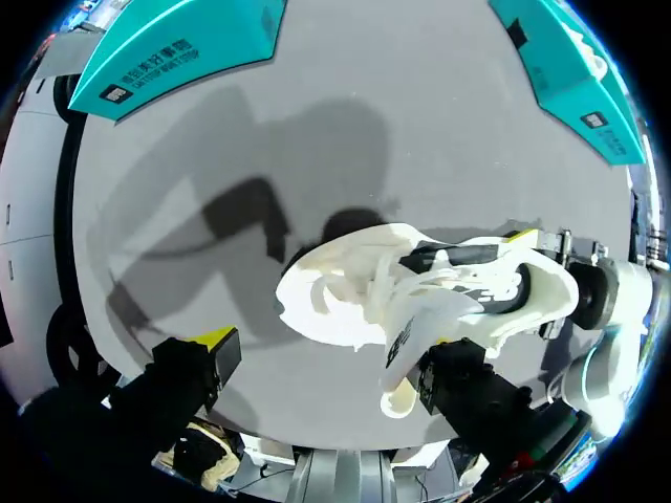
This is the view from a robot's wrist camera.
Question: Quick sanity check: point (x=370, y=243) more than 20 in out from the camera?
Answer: No.

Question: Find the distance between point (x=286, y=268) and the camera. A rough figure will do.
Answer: Depth: 9 in.

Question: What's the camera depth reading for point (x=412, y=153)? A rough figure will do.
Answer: About 8 in.

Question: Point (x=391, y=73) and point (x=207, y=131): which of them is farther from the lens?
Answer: Point (x=207, y=131) lies farther out.

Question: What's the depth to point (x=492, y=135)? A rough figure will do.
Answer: Estimated at 7 in.

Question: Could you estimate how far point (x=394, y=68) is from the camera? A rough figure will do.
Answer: Close to 7 in.

